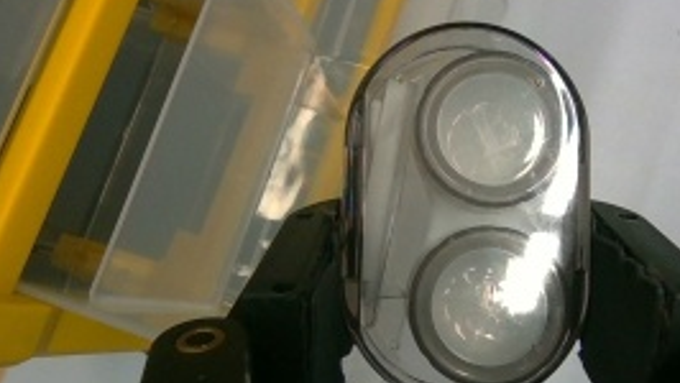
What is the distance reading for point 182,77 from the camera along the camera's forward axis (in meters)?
0.162

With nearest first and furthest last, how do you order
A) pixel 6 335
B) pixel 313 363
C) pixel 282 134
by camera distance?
pixel 313 363 → pixel 6 335 → pixel 282 134

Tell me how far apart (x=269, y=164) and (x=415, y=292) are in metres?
0.154

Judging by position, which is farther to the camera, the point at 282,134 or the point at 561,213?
the point at 282,134

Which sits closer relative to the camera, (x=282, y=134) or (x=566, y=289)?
(x=566, y=289)

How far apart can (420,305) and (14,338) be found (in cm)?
10.6

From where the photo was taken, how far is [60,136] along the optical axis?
0.146 metres

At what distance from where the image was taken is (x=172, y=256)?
18.1 centimetres

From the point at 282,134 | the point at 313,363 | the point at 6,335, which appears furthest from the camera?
the point at 282,134

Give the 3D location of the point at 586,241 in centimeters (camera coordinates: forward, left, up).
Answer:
(8.9, -4.2, -0.8)

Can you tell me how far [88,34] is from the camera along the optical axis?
0.147 metres

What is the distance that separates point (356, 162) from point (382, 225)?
1.2 cm

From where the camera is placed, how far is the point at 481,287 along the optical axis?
89 millimetres

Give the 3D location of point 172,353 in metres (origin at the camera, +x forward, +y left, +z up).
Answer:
(0.070, 0.020, -0.020)

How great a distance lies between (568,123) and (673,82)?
28.1 centimetres

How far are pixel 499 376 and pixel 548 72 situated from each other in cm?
5.1

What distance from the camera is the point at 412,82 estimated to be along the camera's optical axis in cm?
9.5

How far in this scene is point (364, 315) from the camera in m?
0.094

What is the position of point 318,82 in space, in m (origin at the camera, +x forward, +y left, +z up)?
(0.261, 0.009, 0.049)

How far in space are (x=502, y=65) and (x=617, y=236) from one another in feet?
0.112

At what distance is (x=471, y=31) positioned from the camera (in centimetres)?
9.5

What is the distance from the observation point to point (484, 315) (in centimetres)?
8.9

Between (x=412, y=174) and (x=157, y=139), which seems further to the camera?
(x=157, y=139)
